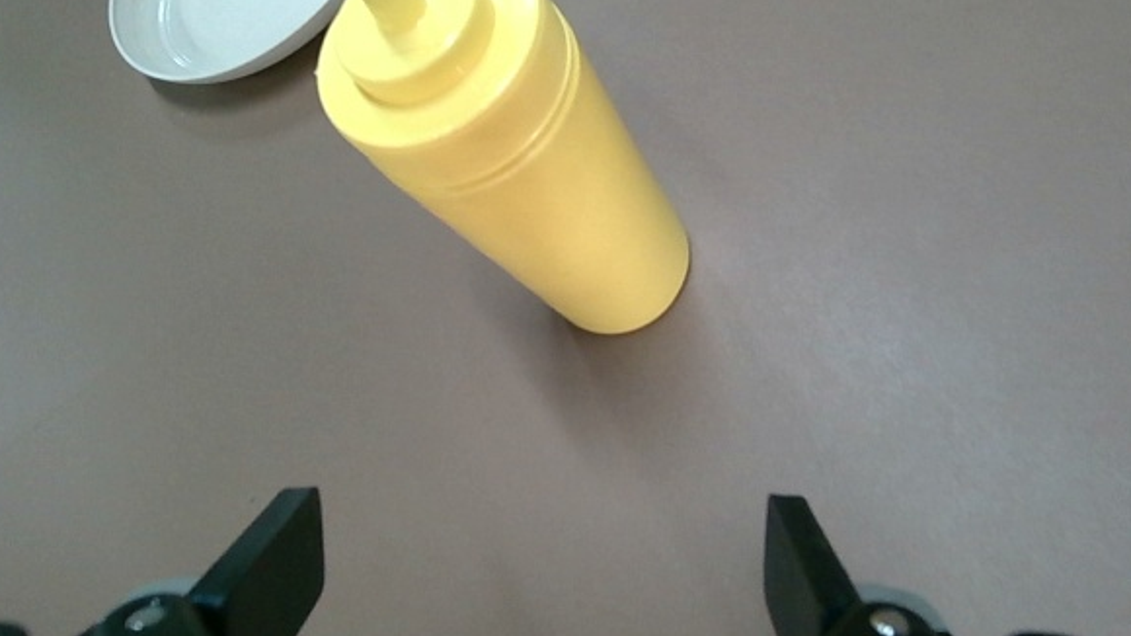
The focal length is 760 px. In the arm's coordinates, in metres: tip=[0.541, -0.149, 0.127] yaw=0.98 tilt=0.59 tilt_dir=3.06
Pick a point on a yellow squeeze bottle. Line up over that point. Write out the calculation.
Yellow squeeze bottle: at (461, 82)
Spot straight below the gripper: (681, 523)
Offset right in the picture ≈ -0.009 m
Offset up in the picture ≈ 0.090 m
Picture right, in the arm's axes = (cos(yaw), sin(yaw)) = (cos(0.98), sin(0.98)) = (0.557, 0.830)
Picture up, in the arm's axes = (-sin(yaw), cos(yaw)) = (-0.830, 0.557)
Move = offset right × picture right + offset up × picture up = -0.009 × (0.557, 0.830) + 0.090 × (-0.830, 0.557) = (-0.080, 0.043) m
New position = tip + move = (0.541, -0.149) + (-0.080, 0.043) = (0.461, -0.106) m
Distance to move = √((-0.080)² + 0.043²) = 0.091 m
Lined up already (within 0.02 m)? 0.091 ≥ 0.02, so no
